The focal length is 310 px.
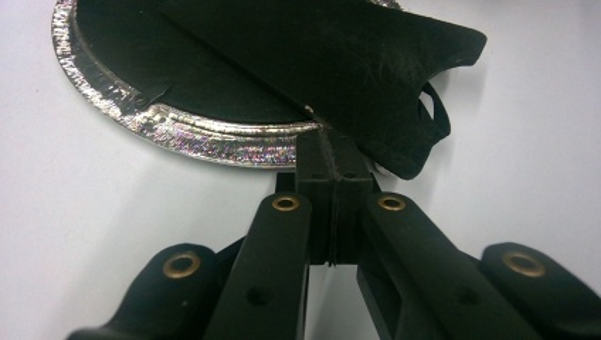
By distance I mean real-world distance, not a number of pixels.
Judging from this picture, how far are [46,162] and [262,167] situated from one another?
8.7 centimetres

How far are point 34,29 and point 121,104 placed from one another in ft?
0.289

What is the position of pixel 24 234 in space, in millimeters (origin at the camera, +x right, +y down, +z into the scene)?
(-94, 22, 104)

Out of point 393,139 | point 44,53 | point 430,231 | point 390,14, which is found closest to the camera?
point 430,231

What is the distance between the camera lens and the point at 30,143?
119 mm

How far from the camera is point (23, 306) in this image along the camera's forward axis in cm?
9.4

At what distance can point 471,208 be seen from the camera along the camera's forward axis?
104 mm

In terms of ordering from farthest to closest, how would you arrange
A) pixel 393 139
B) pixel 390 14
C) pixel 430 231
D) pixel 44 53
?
pixel 44 53
pixel 390 14
pixel 393 139
pixel 430 231

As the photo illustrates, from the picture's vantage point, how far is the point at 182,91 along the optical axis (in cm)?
10.7

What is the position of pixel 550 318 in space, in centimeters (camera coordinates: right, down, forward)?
(3.9, 2.3, 4.7)

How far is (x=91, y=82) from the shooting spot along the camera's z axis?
0.363 ft

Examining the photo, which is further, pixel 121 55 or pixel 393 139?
pixel 121 55

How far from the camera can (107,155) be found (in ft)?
0.382

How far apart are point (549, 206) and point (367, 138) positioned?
0.069 metres

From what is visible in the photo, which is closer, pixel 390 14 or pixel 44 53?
pixel 390 14

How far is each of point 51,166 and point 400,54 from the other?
134mm

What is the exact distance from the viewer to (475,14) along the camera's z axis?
14.4 centimetres

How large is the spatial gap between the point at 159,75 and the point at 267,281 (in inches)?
3.58

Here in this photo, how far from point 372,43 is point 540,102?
0.075m

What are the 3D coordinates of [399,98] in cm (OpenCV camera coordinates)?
(3.1, -2.2, 9.6)

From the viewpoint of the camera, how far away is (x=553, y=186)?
107 mm

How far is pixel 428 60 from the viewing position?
0.101 meters

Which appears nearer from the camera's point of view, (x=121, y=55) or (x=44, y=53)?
(x=121, y=55)
